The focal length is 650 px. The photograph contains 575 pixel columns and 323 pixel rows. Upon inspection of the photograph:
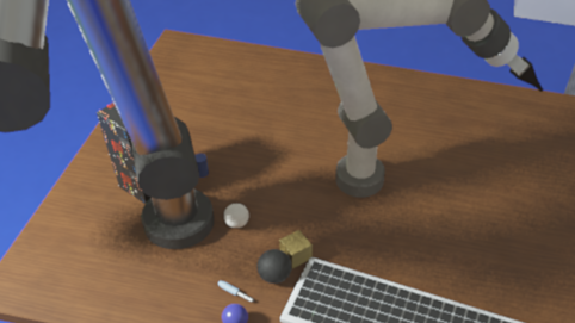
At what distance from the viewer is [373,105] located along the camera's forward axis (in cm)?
109.1

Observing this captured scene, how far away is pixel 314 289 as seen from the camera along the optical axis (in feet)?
3.427

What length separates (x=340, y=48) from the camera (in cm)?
97.6

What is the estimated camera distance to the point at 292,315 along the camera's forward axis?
1010 mm

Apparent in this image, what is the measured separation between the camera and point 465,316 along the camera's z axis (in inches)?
39.41

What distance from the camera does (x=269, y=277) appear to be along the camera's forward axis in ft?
3.420

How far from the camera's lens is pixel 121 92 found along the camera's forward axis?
92.1cm

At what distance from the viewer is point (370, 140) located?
1116mm

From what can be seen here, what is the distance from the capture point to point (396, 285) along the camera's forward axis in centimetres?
104.8
